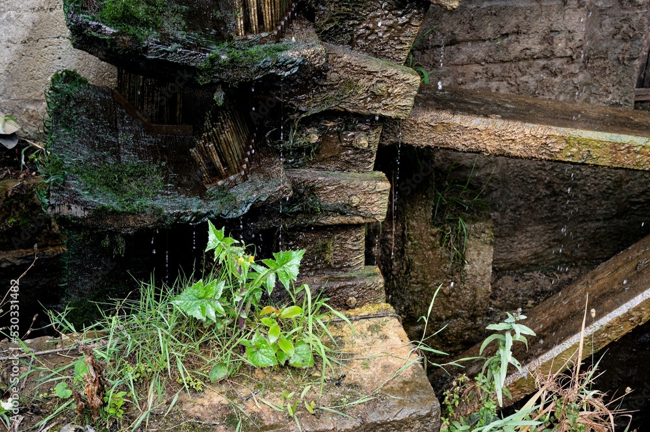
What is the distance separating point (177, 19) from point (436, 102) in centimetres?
119

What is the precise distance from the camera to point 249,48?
198 centimetres

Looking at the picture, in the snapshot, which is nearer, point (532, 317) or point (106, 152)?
point (106, 152)

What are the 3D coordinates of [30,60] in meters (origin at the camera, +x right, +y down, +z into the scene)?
(-1.58, -0.84, 2.98)

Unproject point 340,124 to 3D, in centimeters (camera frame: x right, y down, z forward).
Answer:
(6, -37, 225)

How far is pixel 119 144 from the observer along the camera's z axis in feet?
7.64

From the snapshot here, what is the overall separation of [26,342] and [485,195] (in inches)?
106

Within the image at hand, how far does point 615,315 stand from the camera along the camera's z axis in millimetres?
2531

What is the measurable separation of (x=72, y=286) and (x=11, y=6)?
5.18 ft

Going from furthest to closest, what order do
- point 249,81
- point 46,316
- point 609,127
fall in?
point 46,316
point 609,127
point 249,81

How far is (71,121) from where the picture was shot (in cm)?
230

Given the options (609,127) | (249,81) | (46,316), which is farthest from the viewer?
(46,316)

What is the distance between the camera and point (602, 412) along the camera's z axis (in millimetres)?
2068

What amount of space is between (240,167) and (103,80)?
49.8 inches

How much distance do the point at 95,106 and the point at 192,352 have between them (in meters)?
1.23

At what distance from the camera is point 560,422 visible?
2.09 metres

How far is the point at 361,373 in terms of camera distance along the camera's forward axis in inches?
77.2

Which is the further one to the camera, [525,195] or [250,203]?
[525,195]

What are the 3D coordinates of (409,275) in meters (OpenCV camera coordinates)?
(0.51, 0.36, 3.33)

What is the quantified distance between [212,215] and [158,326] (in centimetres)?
45

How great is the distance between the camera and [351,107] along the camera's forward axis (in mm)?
2188

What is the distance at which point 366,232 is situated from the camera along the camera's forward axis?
324cm

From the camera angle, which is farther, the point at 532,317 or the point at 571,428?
the point at 532,317
